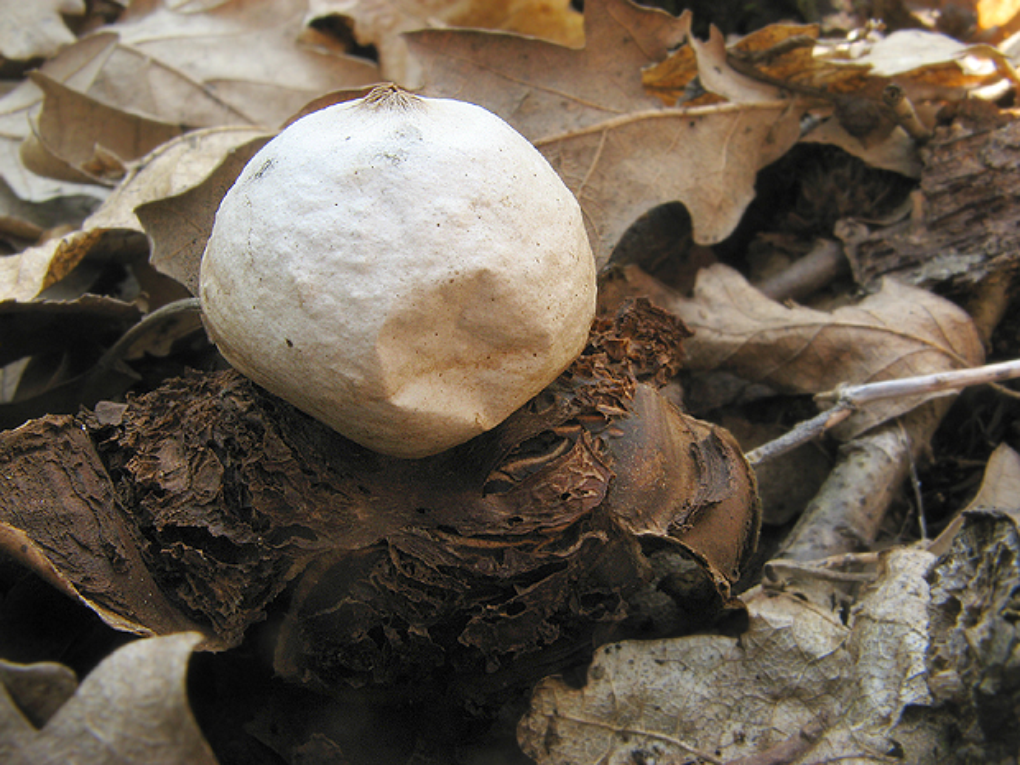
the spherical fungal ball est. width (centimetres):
2.8
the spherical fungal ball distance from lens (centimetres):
7.5
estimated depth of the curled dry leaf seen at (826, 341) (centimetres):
11.1
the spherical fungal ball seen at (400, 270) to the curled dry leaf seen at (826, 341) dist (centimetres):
5.4
